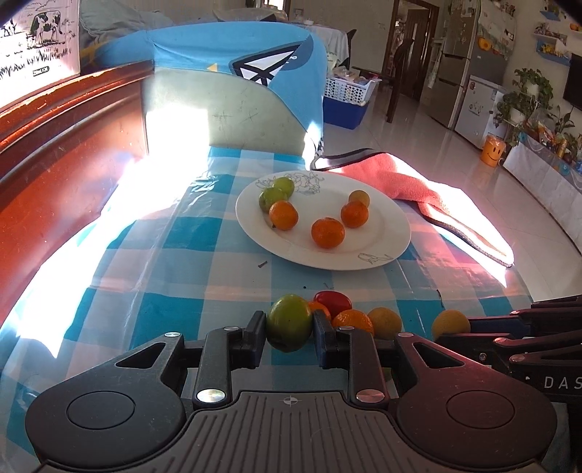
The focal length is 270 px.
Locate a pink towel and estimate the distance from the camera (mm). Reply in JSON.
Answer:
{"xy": [418, 189], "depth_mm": 346}

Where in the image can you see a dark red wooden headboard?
(54, 163)

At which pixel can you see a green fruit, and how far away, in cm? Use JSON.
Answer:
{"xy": [290, 321], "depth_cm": 13.6}

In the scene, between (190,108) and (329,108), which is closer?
(190,108)

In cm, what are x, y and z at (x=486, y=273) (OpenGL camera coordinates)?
(25.2, -2.8, -28.4)

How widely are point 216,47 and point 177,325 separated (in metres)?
0.41

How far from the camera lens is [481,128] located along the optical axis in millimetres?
2018

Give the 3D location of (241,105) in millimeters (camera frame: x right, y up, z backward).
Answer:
(-83, 243, -400)

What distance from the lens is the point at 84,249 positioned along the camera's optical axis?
0.24 meters

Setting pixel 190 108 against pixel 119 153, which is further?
pixel 190 108

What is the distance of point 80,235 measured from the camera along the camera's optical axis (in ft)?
0.82

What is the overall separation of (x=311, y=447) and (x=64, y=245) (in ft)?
1.04

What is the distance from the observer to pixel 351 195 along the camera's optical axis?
0.33m

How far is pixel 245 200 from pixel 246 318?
154 millimetres

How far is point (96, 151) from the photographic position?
0.893 feet

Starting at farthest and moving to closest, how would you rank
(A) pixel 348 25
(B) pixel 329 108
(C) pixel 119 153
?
(A) pixel 348 25
(B) pixel 329 108
(C) pixel 119 153

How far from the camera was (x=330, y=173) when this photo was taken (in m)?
0.41

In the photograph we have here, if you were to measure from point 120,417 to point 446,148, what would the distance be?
2.48 m

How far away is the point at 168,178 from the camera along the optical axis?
0.37 meters

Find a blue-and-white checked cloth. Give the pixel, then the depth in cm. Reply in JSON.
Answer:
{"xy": [174, 254], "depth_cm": 25.1}

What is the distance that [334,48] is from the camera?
190.7cm

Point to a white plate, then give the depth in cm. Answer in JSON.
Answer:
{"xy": [385, 250], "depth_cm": 26.7}
